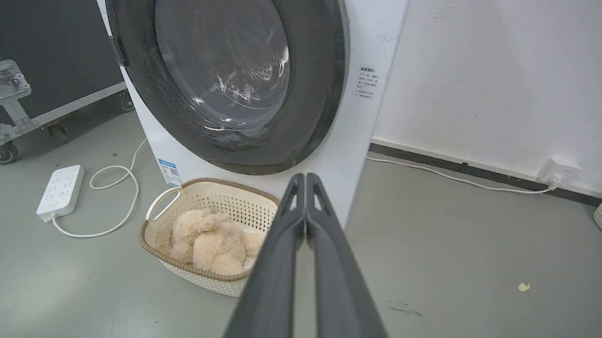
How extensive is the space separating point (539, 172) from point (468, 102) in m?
0.402

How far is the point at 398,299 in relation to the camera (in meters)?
0.561

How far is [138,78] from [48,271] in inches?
22.09

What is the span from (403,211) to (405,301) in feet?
0.988

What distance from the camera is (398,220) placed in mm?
754

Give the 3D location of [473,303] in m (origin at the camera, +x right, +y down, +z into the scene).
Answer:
(0.431, 0.342, 0.553)

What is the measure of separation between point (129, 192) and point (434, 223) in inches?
40.89

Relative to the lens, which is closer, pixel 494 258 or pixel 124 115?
pixel 494 258

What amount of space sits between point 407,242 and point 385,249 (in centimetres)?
7.9

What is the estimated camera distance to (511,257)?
653 mm

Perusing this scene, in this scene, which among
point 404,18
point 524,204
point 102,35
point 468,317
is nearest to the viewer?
point 404,18

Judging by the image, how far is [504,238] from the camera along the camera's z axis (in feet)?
2.316

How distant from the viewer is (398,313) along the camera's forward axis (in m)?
0.536

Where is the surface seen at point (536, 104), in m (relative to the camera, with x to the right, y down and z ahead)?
(0.774, -0.202, 0.720)

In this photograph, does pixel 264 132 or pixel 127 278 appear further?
pixel 127 278

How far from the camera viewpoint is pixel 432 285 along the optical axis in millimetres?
590

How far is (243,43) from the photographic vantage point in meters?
0.438

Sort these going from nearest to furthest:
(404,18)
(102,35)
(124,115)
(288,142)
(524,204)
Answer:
(404,18), (288,142), (524,204), (102,35), (124,115)

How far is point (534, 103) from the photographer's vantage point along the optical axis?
0.719 metres

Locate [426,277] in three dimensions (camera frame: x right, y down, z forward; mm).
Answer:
(338, 297, 607)

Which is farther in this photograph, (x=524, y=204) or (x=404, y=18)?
(x=524, y=204)

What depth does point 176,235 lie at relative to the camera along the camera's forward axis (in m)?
0.558

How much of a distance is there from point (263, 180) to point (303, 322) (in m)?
0.337
